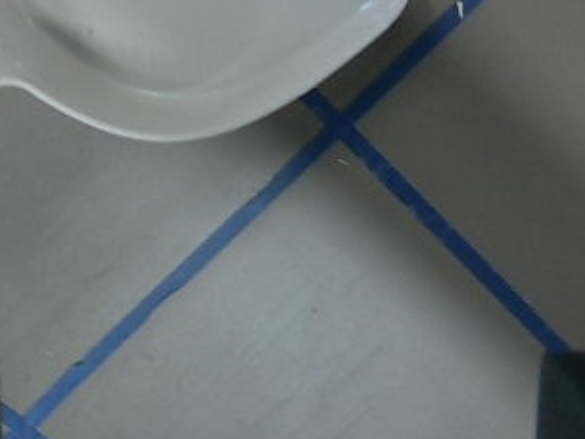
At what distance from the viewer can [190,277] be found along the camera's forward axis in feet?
1.56

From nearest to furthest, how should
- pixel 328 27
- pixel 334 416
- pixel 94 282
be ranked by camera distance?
pixel 328 27 < pixel 94 282 < pixel 334 416

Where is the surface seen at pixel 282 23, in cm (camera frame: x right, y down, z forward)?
(-0.5, -9.7, 43.9)

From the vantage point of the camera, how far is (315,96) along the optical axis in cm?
45.5

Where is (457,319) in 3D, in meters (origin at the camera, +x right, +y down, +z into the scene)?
(0.087, 0.052, 0.493)

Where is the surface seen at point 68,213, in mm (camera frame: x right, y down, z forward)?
(-117, -3, 459)

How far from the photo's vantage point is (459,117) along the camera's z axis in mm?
464

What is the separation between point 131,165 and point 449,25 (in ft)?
0.57

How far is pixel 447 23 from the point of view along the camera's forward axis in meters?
0.45

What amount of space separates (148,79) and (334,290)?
0.15 m

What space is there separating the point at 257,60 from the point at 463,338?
18.6 centimetres

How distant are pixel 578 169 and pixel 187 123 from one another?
0.20m

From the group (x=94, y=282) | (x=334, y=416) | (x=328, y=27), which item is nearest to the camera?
(x=328, y=27)

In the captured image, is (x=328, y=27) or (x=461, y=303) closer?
(x=328, y=27)

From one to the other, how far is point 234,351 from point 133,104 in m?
0.15

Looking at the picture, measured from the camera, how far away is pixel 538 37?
456 millimetres

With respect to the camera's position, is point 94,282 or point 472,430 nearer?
point 94,282

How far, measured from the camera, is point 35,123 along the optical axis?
1.461 feet

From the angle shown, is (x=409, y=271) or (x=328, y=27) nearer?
(x=328, y=27)

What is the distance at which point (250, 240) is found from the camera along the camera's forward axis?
0.47 metres

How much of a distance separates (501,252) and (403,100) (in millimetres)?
97

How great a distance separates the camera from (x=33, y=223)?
459 millimetres

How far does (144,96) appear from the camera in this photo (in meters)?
0.44
